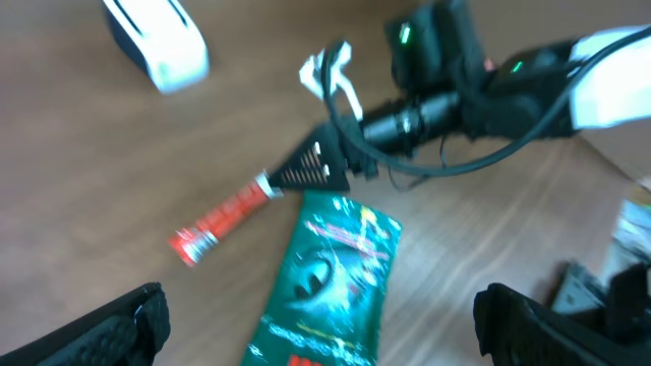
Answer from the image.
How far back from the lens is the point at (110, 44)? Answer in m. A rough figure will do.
Looks like 0.48 m.
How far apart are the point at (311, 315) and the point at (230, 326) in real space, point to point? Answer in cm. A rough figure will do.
roughly 8 cm
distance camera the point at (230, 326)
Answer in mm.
Around 335 mm.
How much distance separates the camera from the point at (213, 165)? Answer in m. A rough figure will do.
It's 0.43 m away.
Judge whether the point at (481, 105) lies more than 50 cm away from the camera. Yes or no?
no
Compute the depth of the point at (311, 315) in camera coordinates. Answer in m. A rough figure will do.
About 0.35 m from the camera.
